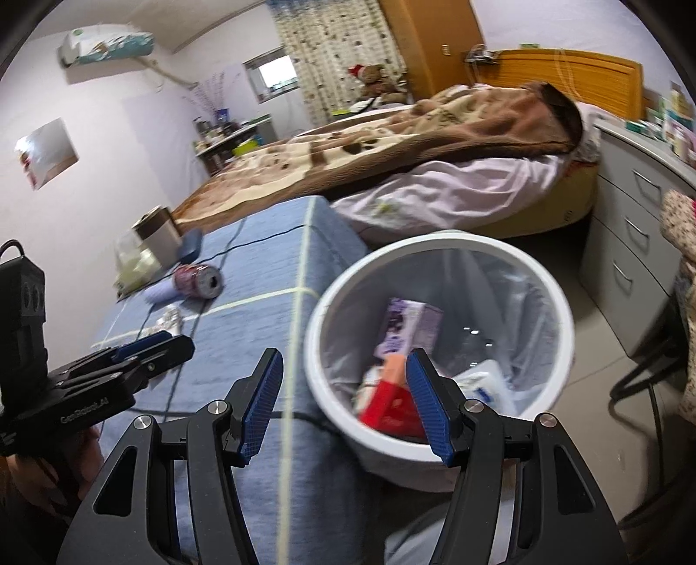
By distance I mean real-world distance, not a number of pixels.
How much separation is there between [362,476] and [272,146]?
1.645 m

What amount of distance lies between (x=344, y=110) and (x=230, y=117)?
1.223 m

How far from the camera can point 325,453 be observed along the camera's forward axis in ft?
0.630

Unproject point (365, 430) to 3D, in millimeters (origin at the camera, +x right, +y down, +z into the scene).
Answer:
(17, 97, 165)

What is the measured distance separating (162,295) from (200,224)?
49.8 cm

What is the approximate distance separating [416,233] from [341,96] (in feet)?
7.719

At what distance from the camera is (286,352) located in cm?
24.7

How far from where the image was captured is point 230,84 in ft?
6.562

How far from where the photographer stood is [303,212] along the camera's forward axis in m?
0.472

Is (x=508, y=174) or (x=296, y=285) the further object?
(x=508, y=174)

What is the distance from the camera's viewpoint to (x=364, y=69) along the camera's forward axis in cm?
188.9

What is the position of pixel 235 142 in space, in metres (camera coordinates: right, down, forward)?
(-1.048, -1.447, 2.222)

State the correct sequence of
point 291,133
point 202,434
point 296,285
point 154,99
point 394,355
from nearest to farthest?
point 202,434, point 394,355, point 296,285, point 154,99, point 291,133

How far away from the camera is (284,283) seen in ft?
1.079

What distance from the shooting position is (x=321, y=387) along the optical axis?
20.1cm

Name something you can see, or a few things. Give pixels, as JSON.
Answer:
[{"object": "bin", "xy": [439, 347]}]

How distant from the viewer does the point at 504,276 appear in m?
0.254

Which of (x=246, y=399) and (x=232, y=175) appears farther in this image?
(x=232, y=175)
